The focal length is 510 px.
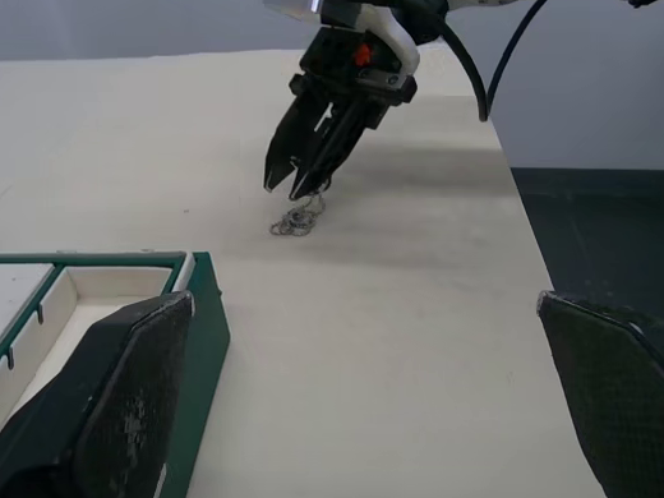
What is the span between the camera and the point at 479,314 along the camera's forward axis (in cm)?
26.7

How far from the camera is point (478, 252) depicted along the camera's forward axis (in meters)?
0.31

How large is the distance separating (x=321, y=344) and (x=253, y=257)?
0.08 m

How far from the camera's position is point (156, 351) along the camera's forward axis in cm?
7.8

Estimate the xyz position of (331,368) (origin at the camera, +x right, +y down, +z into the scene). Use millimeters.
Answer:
(0, 58, 246)

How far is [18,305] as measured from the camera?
8.51 inches

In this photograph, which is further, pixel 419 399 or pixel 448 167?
pixel 448 167

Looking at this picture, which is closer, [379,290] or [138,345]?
[138,345]

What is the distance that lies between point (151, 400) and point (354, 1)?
0.23 metres

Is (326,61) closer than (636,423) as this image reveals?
No

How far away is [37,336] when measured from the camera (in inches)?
8.67

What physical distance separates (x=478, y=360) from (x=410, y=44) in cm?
17.7

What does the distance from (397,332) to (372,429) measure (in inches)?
2.29

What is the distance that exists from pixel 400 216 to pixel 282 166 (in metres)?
0.09

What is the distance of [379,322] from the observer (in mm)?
268

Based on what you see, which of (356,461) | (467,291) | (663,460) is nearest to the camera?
(663,460)

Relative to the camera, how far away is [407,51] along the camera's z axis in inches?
11.26

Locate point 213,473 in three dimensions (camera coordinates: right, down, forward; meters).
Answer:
(-0.049, 0.093, 0.206)

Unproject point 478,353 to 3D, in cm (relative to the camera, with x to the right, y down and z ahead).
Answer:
(7.2, 5.1, 24.7)

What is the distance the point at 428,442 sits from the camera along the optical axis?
21.2 cm

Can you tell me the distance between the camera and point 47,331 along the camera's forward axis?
0.23m

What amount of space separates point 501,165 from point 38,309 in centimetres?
31.7

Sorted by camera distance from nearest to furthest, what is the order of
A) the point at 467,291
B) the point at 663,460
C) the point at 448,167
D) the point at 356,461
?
the point at 663,460
the point at 356,461
the point at 467,291
the point at 448,167
